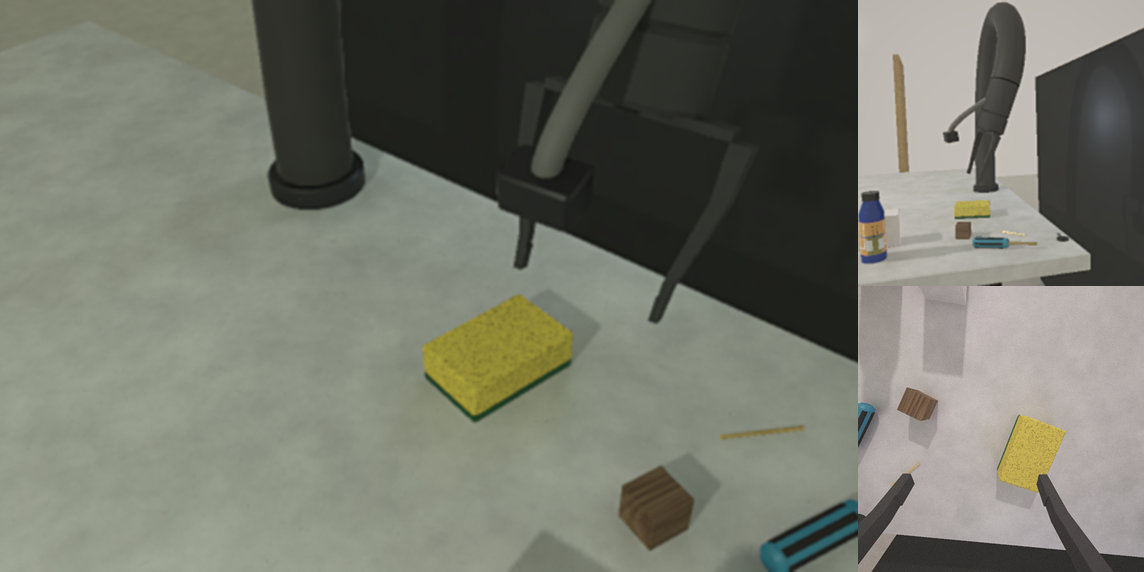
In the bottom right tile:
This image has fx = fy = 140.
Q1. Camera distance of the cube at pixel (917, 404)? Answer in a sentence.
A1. I'd say 0.148 metres.

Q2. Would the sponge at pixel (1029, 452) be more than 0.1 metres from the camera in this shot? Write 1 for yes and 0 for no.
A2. 1

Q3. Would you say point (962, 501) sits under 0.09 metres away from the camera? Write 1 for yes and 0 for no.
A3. 0

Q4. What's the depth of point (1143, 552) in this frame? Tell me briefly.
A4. Maybe 0.267 metres.

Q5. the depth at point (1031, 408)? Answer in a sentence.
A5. It's 0.197 metres away.

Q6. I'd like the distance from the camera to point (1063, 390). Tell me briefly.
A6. Roughly 0.199 metres.

